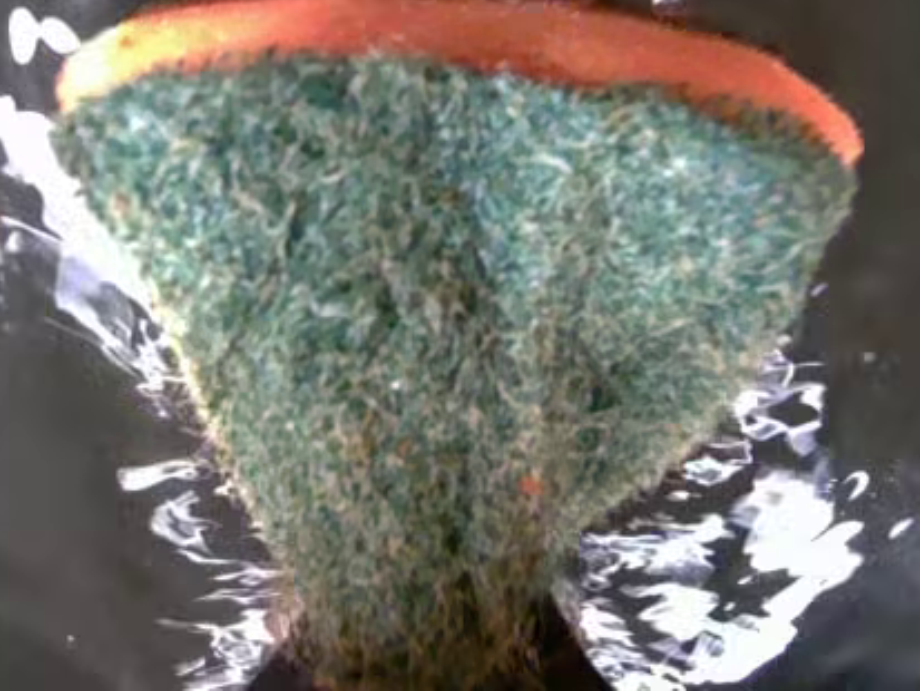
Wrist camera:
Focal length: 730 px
<question>Could you tell me how far to the left or right the green-faced scouring sponge at pixel <437, 335> is from the fingers, in cm?</question>
<answer>0.1 centimetres right</answer>
<question>up or down, gripper frame, gripper line to the green-faced scouring sponge at pixel <437, 335>, how far
(Unit: cm)</question>
<answer>3.9 centimetres up</answer>
